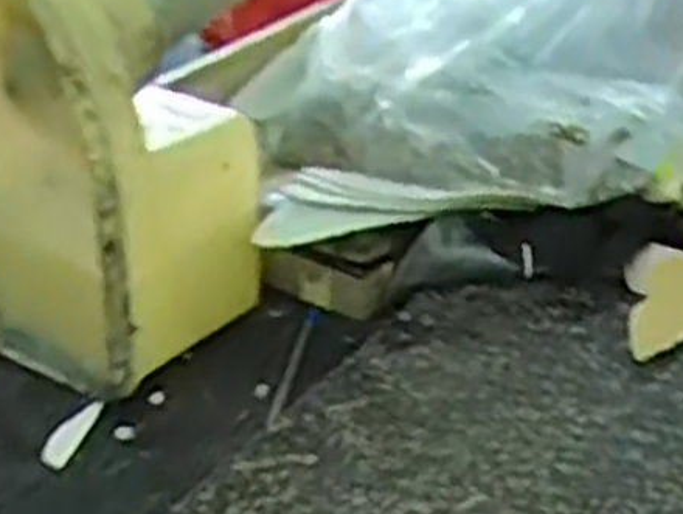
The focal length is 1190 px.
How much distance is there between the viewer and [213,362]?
62.8cm

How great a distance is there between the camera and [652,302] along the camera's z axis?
62.2 cm

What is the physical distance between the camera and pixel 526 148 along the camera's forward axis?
66.0cm

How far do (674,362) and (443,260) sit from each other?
0.443 feet

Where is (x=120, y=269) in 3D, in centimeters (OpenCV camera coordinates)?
(-10.4, 0.6, 56.9)

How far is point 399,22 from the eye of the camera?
664 millimetres

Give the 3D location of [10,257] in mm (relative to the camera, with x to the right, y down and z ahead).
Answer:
(-165, 0, 607)

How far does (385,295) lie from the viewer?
0.65 meters

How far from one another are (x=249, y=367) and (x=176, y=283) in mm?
59

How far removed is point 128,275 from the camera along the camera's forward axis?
0.57 m

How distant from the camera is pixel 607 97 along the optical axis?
0.66 m

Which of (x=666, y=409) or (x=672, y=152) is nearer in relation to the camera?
(x=666, y=409)

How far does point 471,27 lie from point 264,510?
0.29 m

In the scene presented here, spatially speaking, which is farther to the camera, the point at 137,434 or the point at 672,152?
the point at 672,152

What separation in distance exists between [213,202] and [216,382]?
3.63 inches

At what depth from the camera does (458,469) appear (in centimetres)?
52.8

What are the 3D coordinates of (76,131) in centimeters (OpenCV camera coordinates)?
(-11.7, -5.6, 53.7)

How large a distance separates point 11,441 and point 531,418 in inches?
9.80

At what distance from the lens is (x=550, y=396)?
0.57m

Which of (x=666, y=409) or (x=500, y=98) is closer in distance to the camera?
(x=666, y=409)

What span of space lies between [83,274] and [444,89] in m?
0.22
